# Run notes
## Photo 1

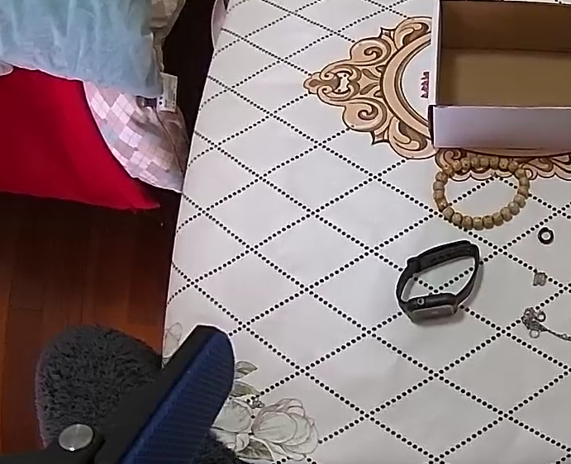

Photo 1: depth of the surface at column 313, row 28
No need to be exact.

53 cm

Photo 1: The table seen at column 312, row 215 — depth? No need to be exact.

45 cm

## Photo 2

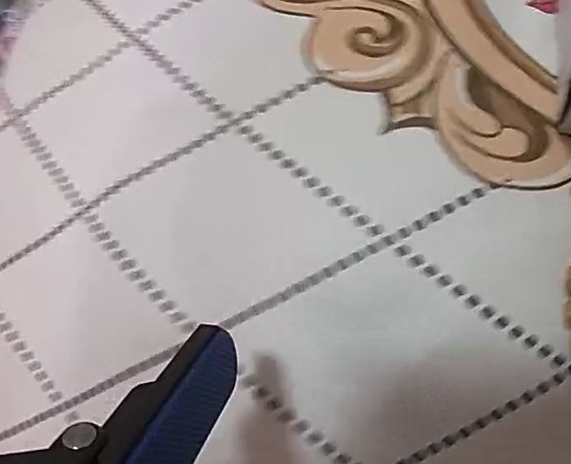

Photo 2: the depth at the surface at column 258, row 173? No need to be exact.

16 cm

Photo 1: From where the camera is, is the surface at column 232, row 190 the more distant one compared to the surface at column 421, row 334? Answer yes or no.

yes

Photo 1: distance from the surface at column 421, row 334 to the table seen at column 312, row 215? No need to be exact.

14 cm

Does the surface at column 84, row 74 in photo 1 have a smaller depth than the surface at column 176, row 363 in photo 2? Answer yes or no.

no

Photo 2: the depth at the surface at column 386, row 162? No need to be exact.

15 cm

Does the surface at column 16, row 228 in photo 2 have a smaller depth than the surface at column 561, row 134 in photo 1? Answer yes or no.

yes

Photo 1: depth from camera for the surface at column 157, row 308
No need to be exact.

100 cm

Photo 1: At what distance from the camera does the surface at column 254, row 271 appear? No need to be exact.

45 cm

